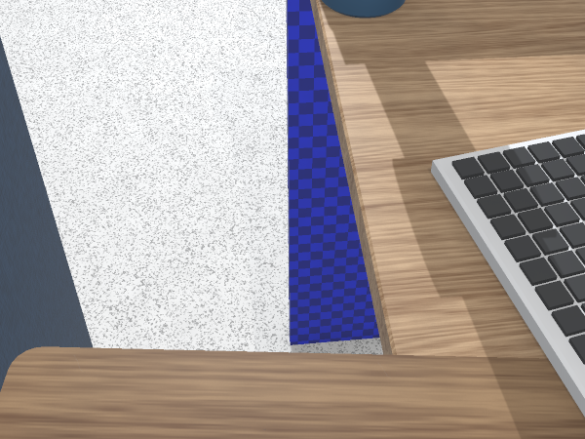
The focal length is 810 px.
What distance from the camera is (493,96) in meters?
0.61

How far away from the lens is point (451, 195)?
1.704ft

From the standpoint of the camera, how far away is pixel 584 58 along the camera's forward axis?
64.9 cm

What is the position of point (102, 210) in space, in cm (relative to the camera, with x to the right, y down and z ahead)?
(-37.0, -1.8, 160.2)

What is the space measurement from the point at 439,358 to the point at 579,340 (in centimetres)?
7.6

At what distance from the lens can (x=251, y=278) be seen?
1.48m

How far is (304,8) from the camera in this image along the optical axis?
0.92 m

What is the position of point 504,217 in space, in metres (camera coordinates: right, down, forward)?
(0.131, -0.002, 0.493)

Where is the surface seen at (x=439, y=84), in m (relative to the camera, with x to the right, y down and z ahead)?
(0.114, -0.105, 0.622)

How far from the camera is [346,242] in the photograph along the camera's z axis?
1202 millimetres

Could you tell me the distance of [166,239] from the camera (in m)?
1.54

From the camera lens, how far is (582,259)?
0.47 metres

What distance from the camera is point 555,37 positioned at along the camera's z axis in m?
0.67
